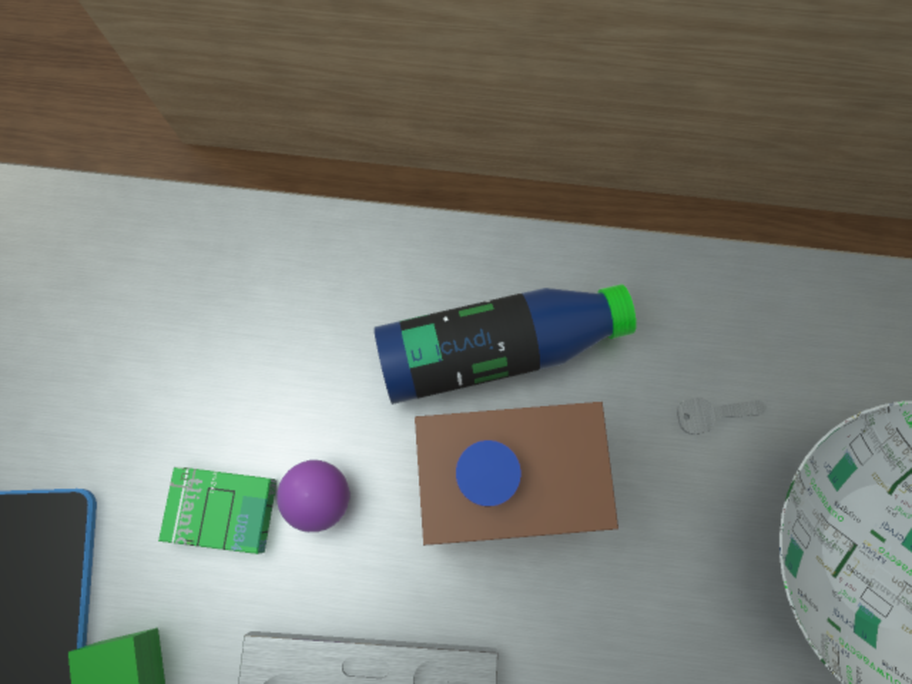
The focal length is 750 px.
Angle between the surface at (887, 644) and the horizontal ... 40 degrees
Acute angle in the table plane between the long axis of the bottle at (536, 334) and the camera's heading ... 77 degrees
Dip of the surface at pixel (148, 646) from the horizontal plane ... 90 degrees
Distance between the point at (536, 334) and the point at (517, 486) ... 9.2 cm
